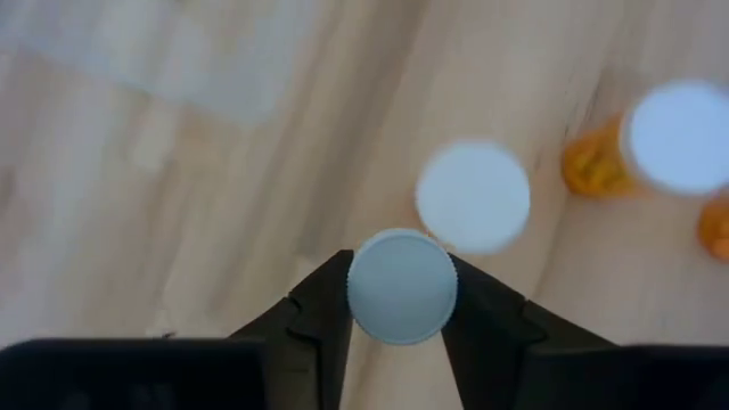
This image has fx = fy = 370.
[request] Find the distance between the small white-capped medicine bottle near (401, 286) and the camera. I need it in mm.
[reply] about 87 millimeters
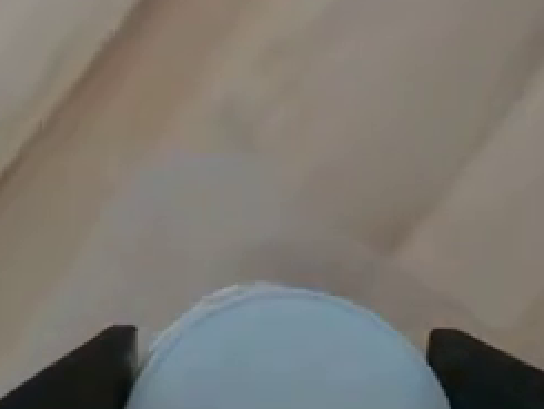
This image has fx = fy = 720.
[request] Find the distance between point (256, 350) and the camera. I need it in mm.
[reply] about 92 millimeters
